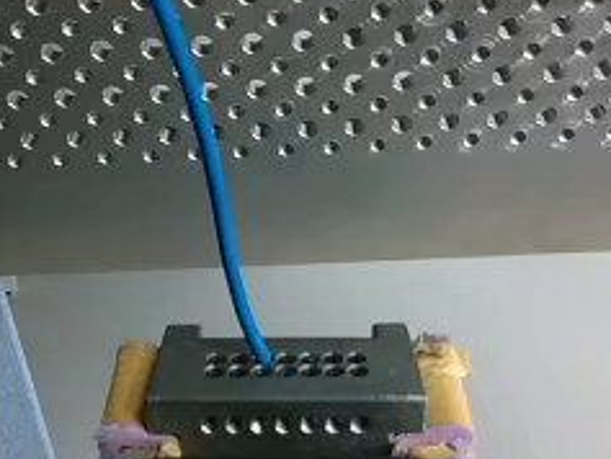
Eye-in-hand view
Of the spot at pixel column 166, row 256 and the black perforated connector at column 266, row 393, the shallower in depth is the black perforated connector at column 266, row 393.
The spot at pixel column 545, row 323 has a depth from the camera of 0.423 metres.
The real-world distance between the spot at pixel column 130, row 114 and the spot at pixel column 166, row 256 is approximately 0.080 metres.
